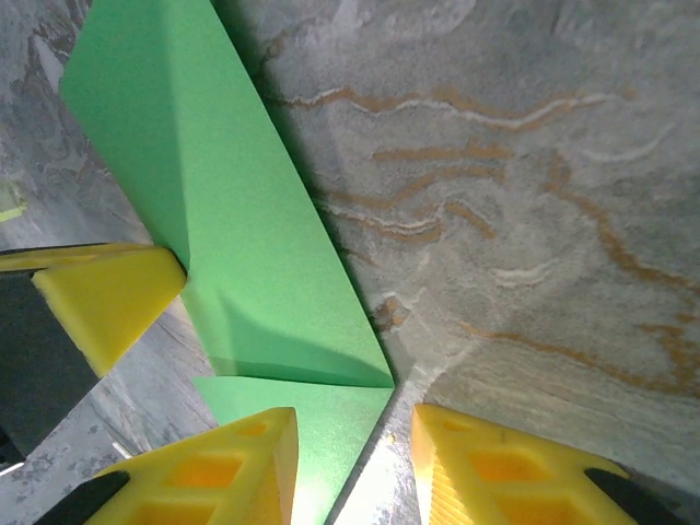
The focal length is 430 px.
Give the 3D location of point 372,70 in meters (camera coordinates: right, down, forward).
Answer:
(0.003, -0.029, 0.063)

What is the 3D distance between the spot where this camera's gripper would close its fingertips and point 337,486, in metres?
0.057

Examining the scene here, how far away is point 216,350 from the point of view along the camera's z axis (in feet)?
0.515

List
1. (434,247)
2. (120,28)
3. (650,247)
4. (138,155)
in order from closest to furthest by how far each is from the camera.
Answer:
1. (650,247)
2. (434,247)
3. (120,28)
4. (138,155)

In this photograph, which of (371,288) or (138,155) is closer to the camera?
(371,288)

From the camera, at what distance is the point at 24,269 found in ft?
0.394

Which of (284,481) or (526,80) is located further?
(284,481)

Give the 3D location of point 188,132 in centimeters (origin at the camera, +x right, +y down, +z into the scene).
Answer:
(-3.9, -3.1, 10.2)

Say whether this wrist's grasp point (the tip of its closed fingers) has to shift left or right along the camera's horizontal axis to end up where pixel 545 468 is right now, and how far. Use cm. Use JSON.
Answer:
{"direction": "right", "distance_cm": 2.8}

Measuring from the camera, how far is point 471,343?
0.074m

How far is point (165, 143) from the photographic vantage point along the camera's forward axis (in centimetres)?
11.1

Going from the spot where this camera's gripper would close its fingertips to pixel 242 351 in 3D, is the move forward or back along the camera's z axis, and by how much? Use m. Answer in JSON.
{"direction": "forward", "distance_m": 0.047}

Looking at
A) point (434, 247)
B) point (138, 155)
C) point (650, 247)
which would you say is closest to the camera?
point (650, 247)

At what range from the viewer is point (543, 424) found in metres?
0.071

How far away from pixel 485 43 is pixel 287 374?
10.2 centimetres

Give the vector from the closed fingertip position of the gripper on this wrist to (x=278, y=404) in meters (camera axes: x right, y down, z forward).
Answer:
(-0.025, 0.010, 0.044)

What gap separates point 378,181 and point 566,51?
33mm

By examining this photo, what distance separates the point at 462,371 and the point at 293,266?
0.043 m

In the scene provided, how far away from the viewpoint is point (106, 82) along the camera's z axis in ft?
0.388

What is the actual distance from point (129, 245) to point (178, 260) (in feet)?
0.068

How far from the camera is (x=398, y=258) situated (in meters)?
0.076

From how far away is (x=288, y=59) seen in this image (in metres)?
0.073

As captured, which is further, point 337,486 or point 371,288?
point 337,486

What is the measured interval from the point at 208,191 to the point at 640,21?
0.093 metres

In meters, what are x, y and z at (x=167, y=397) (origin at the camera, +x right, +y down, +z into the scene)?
(-0.110, 0.081, 0.255)

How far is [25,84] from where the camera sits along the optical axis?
17.6 centimetres

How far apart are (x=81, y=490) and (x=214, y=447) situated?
0.064 ft
